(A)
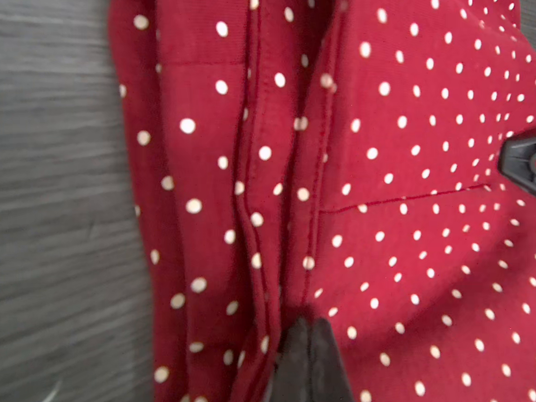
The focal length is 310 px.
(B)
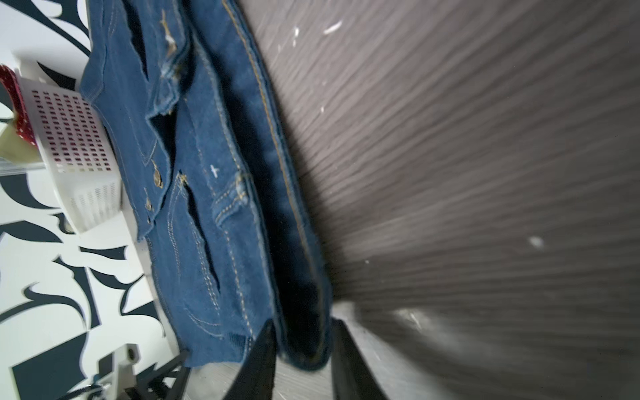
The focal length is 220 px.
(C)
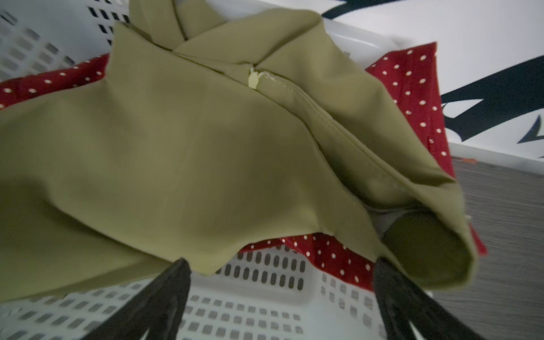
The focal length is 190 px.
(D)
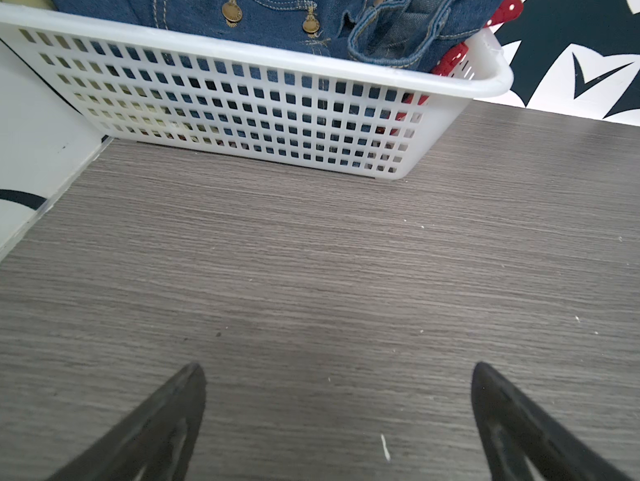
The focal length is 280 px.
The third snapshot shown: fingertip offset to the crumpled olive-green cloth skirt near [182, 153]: 3.0 inches to the left; 1.0 inches up; 3.2 inches forward
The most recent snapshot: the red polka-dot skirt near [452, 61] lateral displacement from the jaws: 4.0 inches to the right
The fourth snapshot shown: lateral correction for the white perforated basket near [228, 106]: 2.9 inches to the left
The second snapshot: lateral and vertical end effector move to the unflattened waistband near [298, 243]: 0.1 inches to the left; 1.1 inches up
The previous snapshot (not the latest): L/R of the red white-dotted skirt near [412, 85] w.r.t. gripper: right
